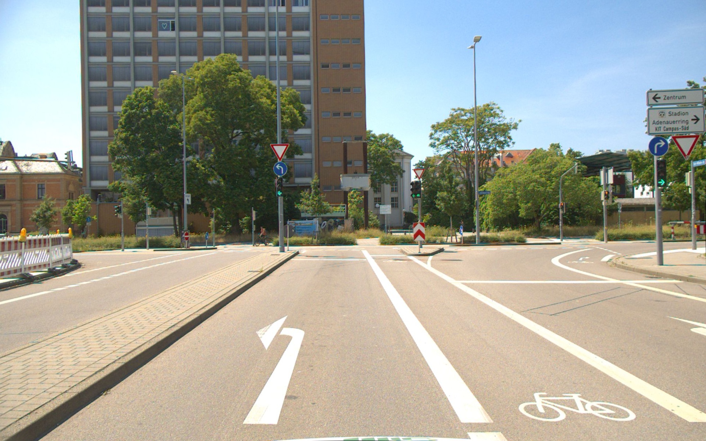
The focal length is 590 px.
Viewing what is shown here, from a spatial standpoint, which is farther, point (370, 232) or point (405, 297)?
point (370, 232)

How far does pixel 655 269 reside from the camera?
17.2 m

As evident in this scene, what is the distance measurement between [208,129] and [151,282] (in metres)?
49.1

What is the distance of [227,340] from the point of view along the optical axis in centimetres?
766

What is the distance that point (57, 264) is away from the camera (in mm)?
19827

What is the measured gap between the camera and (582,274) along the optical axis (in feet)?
57.0

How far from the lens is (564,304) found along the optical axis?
11108mm

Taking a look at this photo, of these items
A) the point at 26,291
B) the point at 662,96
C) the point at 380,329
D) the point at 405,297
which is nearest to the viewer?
the point at 380,329

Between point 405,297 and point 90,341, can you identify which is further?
point 405,297

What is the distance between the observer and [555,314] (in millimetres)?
9779

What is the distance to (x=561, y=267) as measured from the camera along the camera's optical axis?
19.8 m

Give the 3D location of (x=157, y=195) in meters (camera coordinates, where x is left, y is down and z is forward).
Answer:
(21.54, -2.21, 63.56)

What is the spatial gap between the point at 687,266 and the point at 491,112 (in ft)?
210

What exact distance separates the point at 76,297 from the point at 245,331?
247 inches

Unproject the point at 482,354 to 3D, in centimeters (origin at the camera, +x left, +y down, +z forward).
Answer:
(-146, 153, 696)

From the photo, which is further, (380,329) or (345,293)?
(345,293)

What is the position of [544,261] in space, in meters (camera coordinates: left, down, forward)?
(-6.97, 1.60, 22.27)

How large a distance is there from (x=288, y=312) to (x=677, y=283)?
10.3 metres

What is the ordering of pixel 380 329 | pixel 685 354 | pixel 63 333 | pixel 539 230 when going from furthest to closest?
1. pixel 539 230
2. pixel 380 329
3. pixel 63 333
4. pixel 685 354

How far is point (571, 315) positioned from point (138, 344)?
6.71m

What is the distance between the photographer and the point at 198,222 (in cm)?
7820

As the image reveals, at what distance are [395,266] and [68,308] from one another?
11.4m

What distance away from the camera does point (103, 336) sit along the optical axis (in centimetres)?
721
